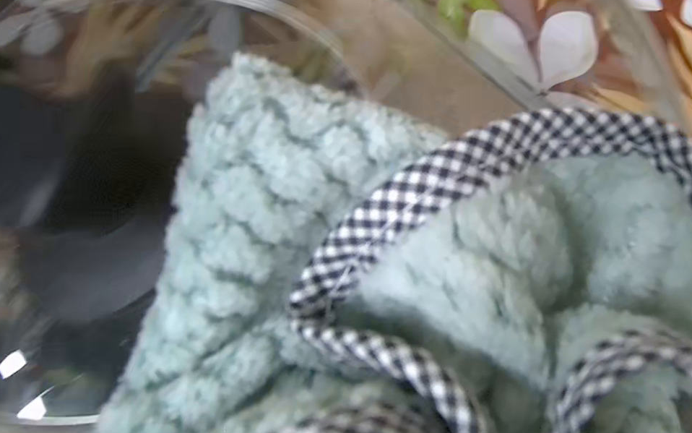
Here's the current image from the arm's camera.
| closest to lens, the spot at pixel column 141, row 209 or the spot at pixel column 380, row 246 | The spot at pixel column 380, row 246. |
| true distance the cloth at column 269, row 267 to the spot at pixel column 199, row 382 | 2 centimeters. |
| depth of the cloth at column 269, row 267 | 9 centimeters. |
| the spot at pixel column 239, row 166 range from camera | 10 centimeters. |
| sensor-to-spot at pixel column 456, row 237 distance | 8 centimeters. |
| the spot at pixel column 255, row 177 distance to camera | 9 centimeters. |
| distance between the spot at pixel column 239, row 166 and the spot at pixel column 380, row 246 | 3 centimeters. |
| the spot at pixel column 316, row 91 distance from viewpoint | 10 centimeters. |
